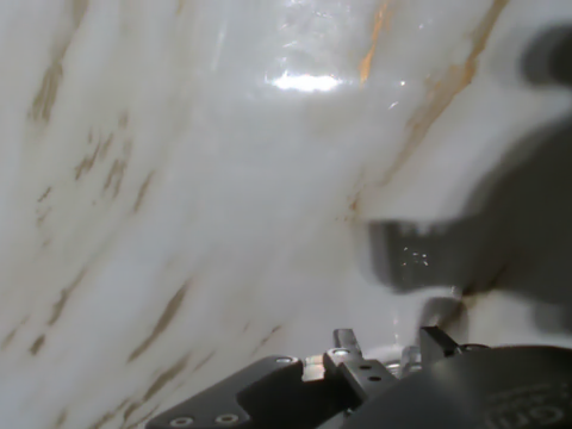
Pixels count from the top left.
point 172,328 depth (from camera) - 341 mm.
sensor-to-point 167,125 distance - 304 mm.
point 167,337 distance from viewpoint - 344 mm.
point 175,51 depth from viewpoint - 292 mm.
